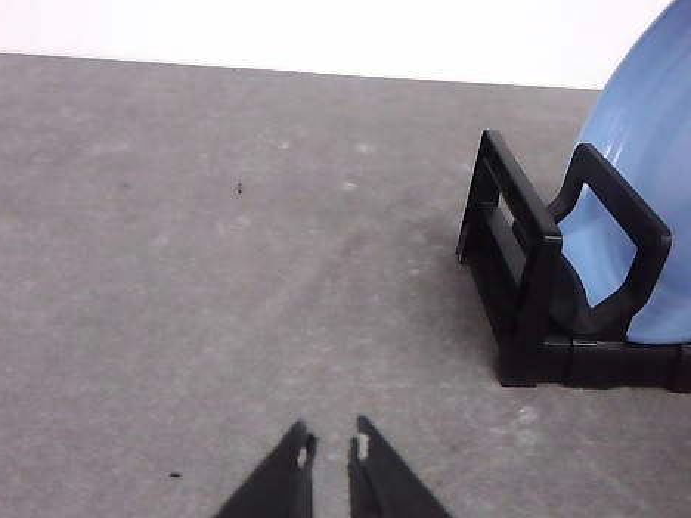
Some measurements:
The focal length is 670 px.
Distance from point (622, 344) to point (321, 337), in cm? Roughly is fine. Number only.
14
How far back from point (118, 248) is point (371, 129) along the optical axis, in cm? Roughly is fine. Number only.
20
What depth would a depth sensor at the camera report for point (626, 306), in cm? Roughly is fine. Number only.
30
